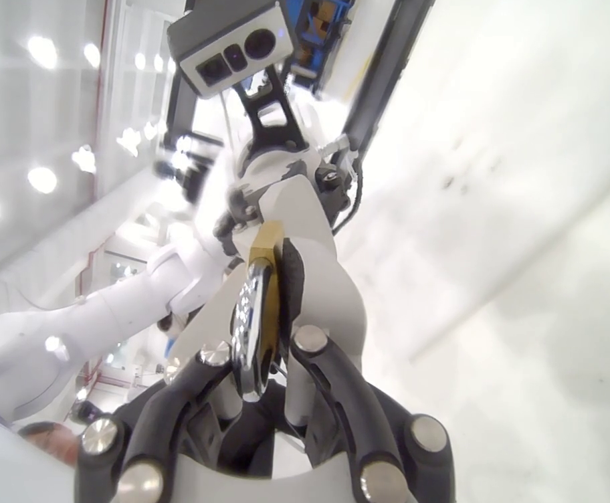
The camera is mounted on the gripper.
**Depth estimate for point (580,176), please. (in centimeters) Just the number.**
17.7

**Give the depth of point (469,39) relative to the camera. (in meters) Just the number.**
0.320

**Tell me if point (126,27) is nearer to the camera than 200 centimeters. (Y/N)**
N.

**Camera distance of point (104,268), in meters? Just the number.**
5.059

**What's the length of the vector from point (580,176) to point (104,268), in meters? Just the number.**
6.032

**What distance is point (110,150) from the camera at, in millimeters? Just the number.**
4888

